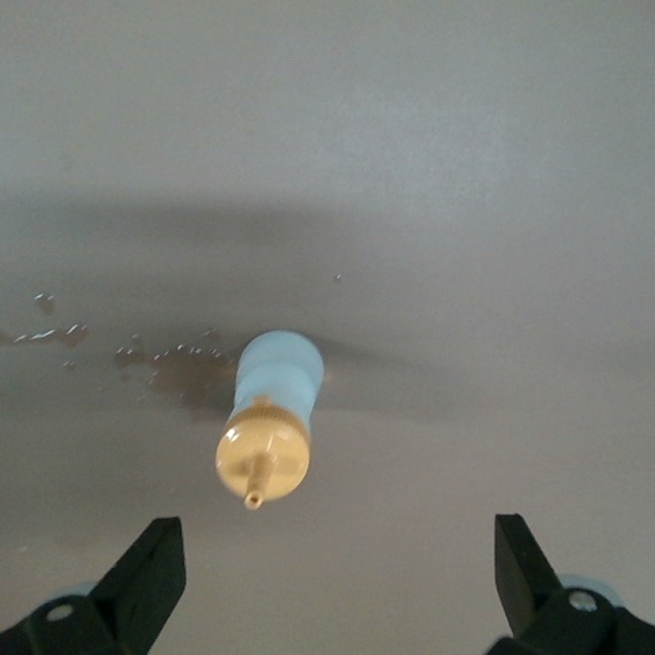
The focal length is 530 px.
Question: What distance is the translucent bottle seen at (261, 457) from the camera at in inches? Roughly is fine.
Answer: 12 inches from the camera.

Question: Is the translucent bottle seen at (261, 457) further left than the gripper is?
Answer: yes

